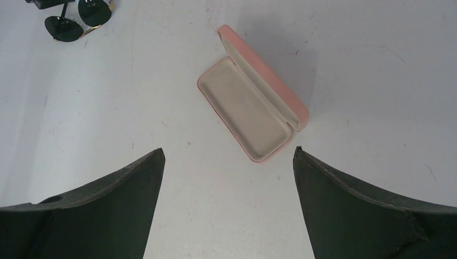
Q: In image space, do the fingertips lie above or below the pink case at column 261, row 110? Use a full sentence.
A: The fingertips appear below the pink case at column 261, row 110 in the image.
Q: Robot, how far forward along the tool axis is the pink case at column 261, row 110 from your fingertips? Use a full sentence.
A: The forward offset of the pink case at column 261, row 110 from the gripper's fingertips along the approach axis is 15.6 centimeters.
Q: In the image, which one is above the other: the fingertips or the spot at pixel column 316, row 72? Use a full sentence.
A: In the image, the spot at pixel column 316, row 72 is above the fingertips.
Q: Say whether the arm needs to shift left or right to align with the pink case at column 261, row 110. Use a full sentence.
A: The lateral correction needed for the pink case at column 261, row 110 is to the right.
